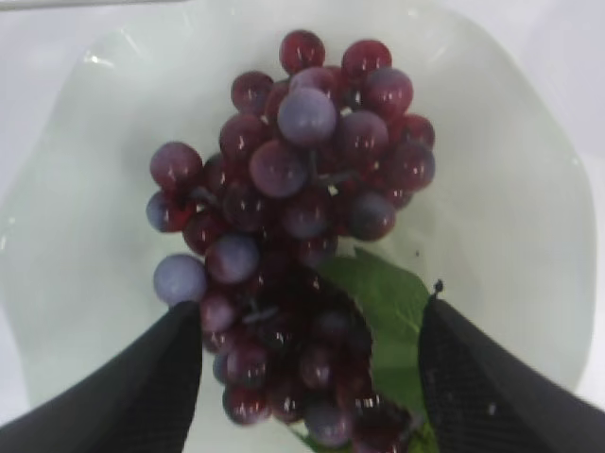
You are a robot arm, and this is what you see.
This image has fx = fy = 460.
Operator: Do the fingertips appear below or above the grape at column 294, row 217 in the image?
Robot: below
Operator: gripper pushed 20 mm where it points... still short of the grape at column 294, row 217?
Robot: yes
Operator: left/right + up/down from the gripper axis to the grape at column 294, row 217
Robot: 5 mm left, 17 mm up
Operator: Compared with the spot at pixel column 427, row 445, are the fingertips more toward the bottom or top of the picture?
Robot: top
